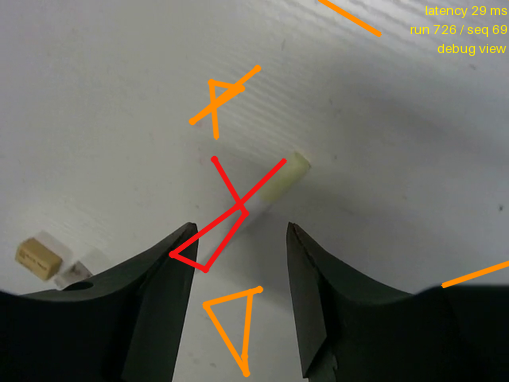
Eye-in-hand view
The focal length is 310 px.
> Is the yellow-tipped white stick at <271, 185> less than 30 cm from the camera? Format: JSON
{"answer": true}
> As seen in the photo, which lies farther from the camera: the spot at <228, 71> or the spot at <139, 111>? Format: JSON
{"answer": "spot at <139, 111>"}
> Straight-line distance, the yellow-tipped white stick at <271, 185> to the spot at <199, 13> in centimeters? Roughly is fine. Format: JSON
{"answer_cm": 9}
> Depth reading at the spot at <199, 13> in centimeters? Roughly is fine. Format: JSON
{"answer_cm": 15}
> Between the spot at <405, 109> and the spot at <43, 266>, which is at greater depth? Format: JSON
{"answer": "spot at <43, 266>"}
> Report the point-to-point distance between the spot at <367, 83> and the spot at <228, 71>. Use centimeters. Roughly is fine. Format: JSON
{"answer_cm": 7}
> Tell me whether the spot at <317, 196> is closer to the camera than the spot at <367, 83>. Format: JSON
{"answer": false}
